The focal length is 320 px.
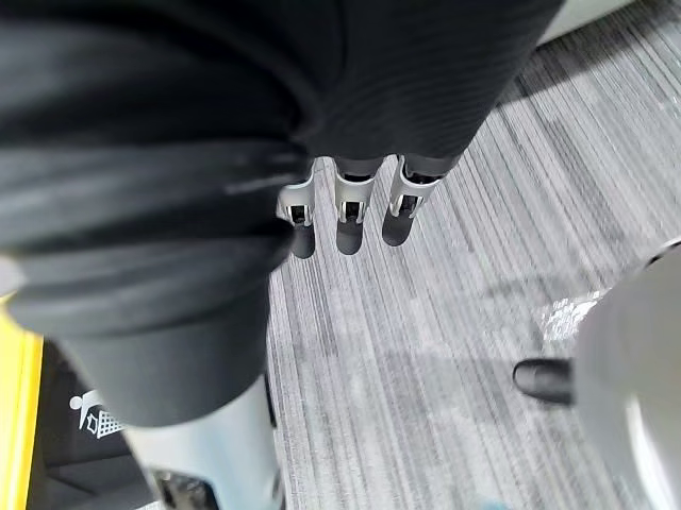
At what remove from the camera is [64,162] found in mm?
39

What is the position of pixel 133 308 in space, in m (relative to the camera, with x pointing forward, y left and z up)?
(0.044, 0.027, -0.005)

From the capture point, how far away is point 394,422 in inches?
23.29

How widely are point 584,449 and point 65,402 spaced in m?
0.719

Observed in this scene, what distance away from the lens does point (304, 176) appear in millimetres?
61

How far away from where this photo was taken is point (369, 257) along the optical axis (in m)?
0.691

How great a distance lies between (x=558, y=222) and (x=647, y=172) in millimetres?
148

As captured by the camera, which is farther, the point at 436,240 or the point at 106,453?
the point at 436,240

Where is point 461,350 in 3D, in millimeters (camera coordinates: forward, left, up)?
(570, -232, -144)

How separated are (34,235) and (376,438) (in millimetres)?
657

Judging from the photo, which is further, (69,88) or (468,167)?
(468,167)

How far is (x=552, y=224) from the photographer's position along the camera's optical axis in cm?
55.2

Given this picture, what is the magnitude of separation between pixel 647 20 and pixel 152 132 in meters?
0.893

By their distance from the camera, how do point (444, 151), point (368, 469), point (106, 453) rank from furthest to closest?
point (368, 469) > point (106, 453) > point (444, 151)

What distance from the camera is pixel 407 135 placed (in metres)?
0.076

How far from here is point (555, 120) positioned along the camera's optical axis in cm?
58.8

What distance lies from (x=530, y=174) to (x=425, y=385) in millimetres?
430

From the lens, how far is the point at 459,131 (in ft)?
0.257

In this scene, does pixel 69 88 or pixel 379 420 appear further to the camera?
pixel 379 420

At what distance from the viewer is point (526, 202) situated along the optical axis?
579mm

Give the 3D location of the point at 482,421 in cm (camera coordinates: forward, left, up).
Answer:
(53.2, -25.2, -25.2)

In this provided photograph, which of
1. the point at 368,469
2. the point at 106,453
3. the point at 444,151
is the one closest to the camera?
the point at 444,151

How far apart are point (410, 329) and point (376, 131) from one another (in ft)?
1.910
